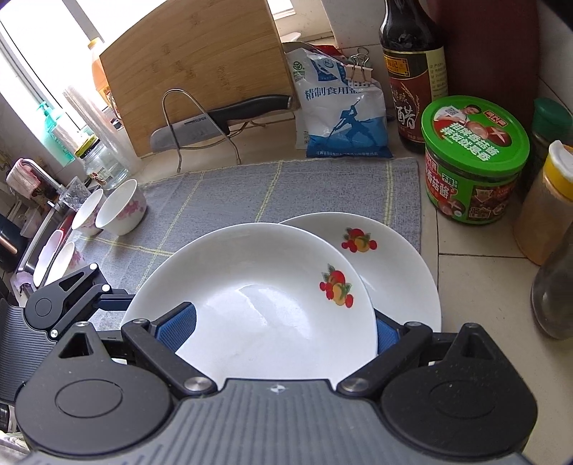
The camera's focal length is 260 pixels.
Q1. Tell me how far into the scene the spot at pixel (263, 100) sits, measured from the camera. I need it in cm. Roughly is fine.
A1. The camera is 31 centimetres from the spot at pixel (263, 100).

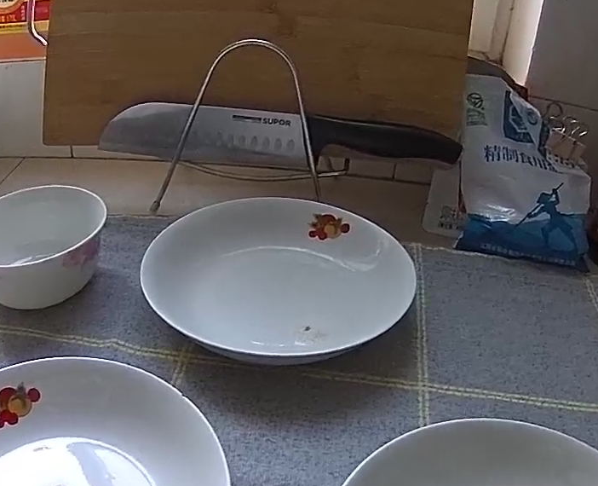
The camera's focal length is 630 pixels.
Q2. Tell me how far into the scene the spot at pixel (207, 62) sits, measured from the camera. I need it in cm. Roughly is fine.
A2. The camera is 51 centimetres from the spot at pixel (207, 62).

